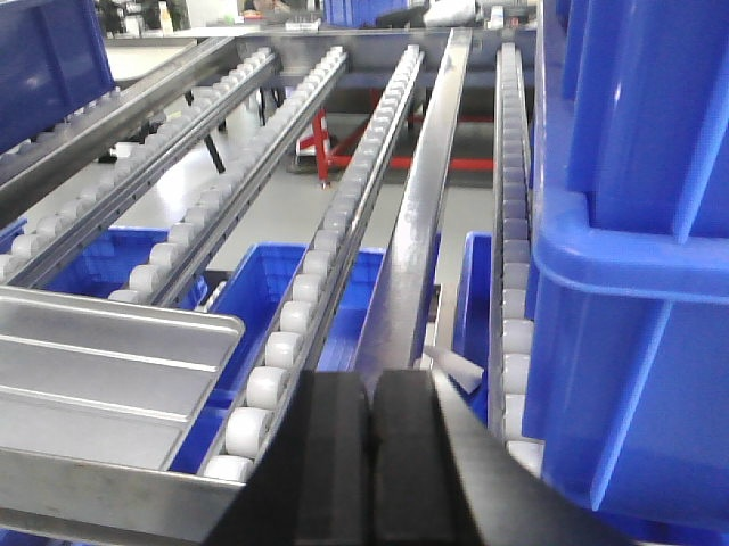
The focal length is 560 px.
Out of the steel rail at column 415, row 251 and the surface at column 635, row 63, which is closer in?
Answer:
The surface at column 635, row 63.
what is distance of the surface at column 596, row 148 to the camera
Measure in mm.
Answer:
210 mm.
Where along the depth axis is the surface at column 333, row 486, counting from the camera? Measure in mm.
Answer:
78 mm.
Which is closer to the camera if you compare the surface at column 139, row 486 and the surface at column 57, row 38?
Answer:
The surface at column 139, row 486.
